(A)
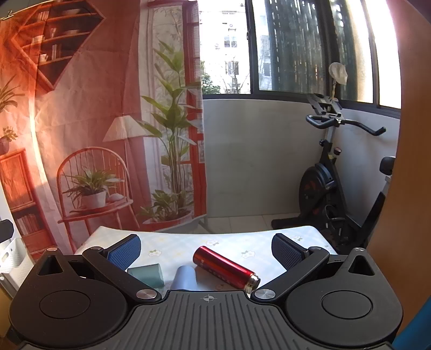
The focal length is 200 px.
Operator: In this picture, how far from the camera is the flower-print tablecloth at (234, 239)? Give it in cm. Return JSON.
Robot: {"result_cm": 66.3}
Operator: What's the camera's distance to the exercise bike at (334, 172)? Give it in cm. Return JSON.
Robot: {"result_cm": 100.0}
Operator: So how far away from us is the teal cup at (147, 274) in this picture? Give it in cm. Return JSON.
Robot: {"result_cm": 44.6}
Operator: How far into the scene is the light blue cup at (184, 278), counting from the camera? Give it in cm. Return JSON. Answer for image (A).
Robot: {"result_cm": 43.4}
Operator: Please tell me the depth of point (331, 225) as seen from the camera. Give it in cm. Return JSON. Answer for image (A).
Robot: {"result_cm": 78.0}
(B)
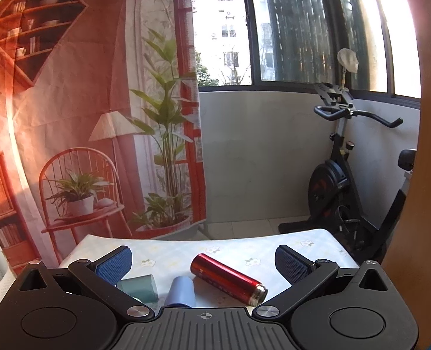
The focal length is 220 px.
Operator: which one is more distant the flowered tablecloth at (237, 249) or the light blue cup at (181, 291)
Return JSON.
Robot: {"result": "flowered tablecloth"}
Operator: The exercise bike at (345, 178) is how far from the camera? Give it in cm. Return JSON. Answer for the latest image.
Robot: {"result_cm": 101.9}
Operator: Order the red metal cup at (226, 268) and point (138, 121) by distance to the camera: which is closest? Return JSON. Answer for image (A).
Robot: {"result": "red metal cup at (226, 268)"}
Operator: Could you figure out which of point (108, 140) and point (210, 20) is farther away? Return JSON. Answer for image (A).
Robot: {"result": "point (210, 20)"}
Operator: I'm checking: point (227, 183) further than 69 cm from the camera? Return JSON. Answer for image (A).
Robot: {"result": true}
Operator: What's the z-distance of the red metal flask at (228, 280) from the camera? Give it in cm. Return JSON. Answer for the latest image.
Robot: {"result_cm": 43.4}
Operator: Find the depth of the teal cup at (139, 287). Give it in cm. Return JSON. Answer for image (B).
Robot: {"result_cm": 40.4}
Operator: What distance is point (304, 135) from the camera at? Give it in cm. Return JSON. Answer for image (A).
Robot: {"result_cm": 139.3}
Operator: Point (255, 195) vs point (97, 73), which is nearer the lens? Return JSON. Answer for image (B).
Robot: {"result": "point (97, 73)"}
